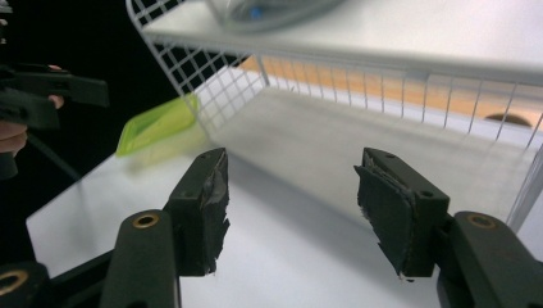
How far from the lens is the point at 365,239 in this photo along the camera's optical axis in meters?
0.284

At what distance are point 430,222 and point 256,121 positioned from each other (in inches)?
15.75

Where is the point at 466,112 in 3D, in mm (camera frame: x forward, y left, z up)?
(341, -242, 51)

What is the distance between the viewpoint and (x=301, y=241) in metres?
0.305

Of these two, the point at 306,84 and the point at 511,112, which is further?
the point at 306,84

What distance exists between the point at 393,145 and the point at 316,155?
0.093 meters

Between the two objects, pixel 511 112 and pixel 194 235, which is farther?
pixel 511 112

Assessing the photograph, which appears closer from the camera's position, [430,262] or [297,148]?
[430,262]

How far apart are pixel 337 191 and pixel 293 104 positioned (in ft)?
0.624

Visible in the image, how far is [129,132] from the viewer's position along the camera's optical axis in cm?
50.7

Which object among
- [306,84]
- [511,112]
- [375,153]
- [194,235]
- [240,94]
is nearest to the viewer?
[194,235]

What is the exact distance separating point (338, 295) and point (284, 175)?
0.154 meters

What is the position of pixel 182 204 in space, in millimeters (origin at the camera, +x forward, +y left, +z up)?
(70, 22, -13)

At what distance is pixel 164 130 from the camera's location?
1.745 ft

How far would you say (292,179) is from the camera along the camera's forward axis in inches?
13.91

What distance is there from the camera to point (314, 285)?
0.886 feet

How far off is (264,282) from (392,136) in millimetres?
227

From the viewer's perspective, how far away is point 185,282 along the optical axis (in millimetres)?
315

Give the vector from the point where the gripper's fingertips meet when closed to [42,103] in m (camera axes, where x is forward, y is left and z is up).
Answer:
(0.094, 0.179, 0.044)

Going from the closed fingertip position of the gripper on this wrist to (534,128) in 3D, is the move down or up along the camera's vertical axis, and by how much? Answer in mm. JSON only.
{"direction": "up", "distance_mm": 32}

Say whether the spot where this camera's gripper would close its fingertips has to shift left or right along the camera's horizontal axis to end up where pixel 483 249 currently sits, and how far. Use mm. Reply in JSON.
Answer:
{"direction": "right", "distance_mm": 35}

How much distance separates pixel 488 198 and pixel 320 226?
0.161 m

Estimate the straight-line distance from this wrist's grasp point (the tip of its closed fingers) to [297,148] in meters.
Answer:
0.274

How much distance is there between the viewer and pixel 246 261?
310 millimetres

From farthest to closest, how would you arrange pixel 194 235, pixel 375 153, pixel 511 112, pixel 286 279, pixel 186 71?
pixel 186 71 > pixel 511 112 > pixel 286 279 > pixel 375 153 > pixel 194 235

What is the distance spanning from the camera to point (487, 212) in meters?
0.249

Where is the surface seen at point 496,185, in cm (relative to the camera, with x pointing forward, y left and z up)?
(26.3, -21.4, -3.0)
